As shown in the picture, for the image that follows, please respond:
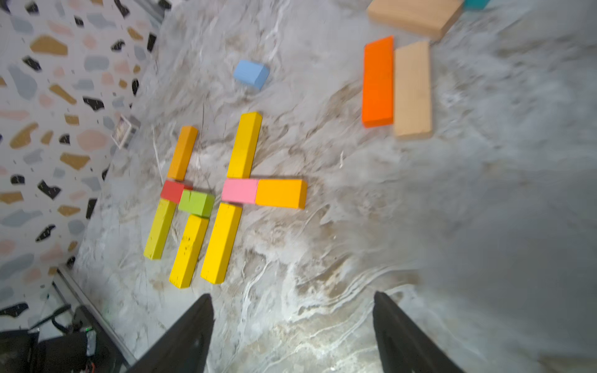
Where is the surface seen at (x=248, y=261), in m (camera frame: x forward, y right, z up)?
(0.252, -0.055, -0.086)

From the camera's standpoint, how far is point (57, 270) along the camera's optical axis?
54.0 centimetres

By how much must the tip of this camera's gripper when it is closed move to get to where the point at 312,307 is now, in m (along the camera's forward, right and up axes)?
(0.107, 0.017, -0.059)

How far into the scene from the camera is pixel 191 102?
0.41 meters

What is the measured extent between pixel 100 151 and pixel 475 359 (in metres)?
0.82

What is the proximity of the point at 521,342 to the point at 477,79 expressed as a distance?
185 millimetres

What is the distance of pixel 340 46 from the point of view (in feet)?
0.86

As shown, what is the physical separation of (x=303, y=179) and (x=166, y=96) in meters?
0.42

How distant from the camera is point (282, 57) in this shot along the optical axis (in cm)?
31.2

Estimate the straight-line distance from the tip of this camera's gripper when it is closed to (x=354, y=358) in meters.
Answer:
0.13

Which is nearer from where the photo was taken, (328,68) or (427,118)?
(427,118)

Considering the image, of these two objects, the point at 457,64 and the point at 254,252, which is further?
the point at 254,252

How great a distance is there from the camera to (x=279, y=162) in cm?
26.6

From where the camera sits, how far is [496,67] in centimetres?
17.6

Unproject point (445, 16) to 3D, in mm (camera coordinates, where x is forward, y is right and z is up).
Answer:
(192, 139, 145)

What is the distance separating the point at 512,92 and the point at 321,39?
213 mm

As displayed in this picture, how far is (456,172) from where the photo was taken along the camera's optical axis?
172 mm

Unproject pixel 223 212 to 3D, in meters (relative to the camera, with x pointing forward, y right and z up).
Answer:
(0.273, -0.092, -0.033)

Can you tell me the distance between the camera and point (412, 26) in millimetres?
214

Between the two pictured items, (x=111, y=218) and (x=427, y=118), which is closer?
(x=427, y=118)

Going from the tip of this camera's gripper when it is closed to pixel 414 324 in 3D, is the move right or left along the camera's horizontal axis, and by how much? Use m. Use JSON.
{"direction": "right", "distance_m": 0.042}

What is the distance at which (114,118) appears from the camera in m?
0.60

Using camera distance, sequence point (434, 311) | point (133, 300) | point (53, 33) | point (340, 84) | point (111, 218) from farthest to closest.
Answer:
point (53, 33), point (111, 218), point (133, 300), point (340, 84), point (434, 311)

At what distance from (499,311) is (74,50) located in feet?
2.90

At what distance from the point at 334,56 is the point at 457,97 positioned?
0.476 feet

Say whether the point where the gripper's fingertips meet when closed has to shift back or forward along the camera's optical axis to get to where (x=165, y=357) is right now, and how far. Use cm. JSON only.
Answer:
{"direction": "back", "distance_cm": 3.3}

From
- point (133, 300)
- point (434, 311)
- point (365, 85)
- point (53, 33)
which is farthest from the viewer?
point (53, 33)
